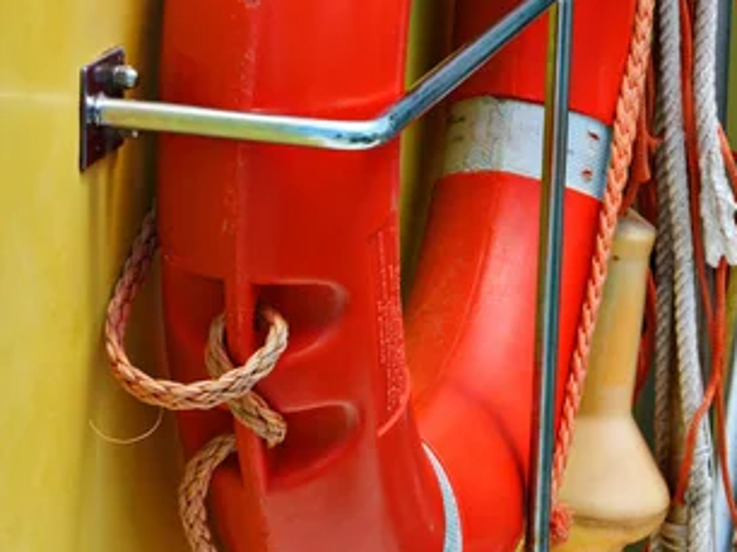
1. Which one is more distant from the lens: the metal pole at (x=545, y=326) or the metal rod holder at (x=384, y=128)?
Comparing the metal rod holder at (x=384, y=128) and the metal pole at (x=545, y=326), the more distant object is the metal pole.
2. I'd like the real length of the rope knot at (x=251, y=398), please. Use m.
The overall length of the rope knot at (x=251, y=398) works out to 0.08 meters.
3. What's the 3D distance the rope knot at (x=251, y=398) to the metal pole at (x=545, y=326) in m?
The estimated distance from the metal pole at (x=545, y=326) to the rope knot at (x=251, y=398) is 0.26 meters.
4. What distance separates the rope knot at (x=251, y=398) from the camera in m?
From where the picture was taken, the rope knot at (x=251, y=398) is about 1.67 meters away.
